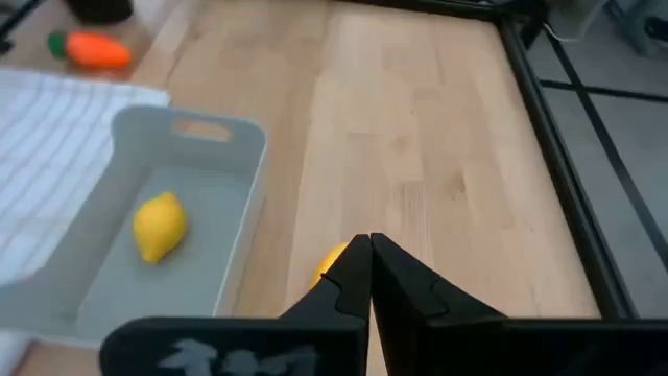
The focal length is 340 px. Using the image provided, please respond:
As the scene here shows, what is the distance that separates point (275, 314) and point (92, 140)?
0.281m

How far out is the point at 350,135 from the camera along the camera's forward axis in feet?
1.420

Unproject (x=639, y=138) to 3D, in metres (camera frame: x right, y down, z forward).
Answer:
(1.596, -0.263, 1.744)

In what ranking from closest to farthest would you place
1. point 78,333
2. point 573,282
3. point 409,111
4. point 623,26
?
1. point 78,333
2. point 573,282
3. point 409,111
4. point 623,26

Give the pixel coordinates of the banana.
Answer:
(329, 261)

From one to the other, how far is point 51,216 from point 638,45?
10.403 ft

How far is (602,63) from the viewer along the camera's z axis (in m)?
2.142

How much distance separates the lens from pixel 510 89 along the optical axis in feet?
1.739

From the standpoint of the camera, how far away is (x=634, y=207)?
1.478 meters

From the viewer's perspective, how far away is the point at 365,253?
3.37 inches

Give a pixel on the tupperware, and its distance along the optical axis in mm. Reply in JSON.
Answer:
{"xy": [209, 251], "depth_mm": 322}

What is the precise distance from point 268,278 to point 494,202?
0.272 m

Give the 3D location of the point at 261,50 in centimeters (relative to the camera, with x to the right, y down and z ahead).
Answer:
(-11.5, -21.2, 51.5)

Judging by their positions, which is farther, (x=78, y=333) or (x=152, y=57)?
(x=152, y=57)

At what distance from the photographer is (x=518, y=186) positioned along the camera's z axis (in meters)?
0.414

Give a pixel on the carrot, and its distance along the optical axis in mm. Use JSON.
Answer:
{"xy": [92, 49], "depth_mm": 426}

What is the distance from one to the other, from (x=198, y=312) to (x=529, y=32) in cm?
67.7

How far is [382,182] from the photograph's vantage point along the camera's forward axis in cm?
39.5

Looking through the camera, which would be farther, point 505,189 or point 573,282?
point 505,189

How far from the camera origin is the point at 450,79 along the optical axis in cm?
52.7
